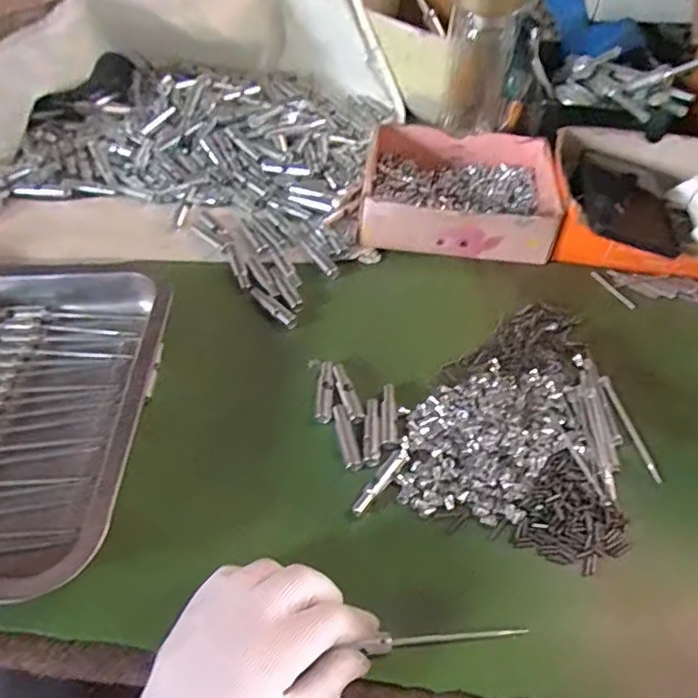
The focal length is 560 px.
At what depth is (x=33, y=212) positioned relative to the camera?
55.2 centimetres

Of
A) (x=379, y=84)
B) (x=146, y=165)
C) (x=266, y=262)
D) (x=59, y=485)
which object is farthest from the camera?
(x=379, y=84)

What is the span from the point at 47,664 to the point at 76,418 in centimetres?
15.9

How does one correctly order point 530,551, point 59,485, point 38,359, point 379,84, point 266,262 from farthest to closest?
point 379,84 > point 266,262 > point 38,359 > point 59,485 > point 530,551

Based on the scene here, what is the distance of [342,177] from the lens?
1.845 ft

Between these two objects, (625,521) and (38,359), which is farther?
(38,359)

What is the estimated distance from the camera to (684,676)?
0.30 metres

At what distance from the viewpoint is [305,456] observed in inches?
15.33

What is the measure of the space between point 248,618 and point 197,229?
36.5 cm

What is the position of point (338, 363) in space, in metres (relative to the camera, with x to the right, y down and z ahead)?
(-0.007, 0.012, 0.434)

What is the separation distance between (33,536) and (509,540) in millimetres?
299

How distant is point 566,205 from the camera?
1.553ft

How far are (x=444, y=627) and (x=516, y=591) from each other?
0.167ft

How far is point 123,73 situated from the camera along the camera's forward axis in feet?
2.22

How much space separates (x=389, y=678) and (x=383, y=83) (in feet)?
1.97

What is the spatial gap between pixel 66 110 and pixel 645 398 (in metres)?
0.65

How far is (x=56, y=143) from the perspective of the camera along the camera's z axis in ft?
1.96

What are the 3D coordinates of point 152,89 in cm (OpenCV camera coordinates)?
(-20.8, -27.6, 61.8)

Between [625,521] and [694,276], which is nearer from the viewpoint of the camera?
[625,521]

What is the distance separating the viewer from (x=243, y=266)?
1.636 ft

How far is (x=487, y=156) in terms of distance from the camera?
56.3cm

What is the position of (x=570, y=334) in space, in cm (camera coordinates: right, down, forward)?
(18.4, -1.2, 45.0)
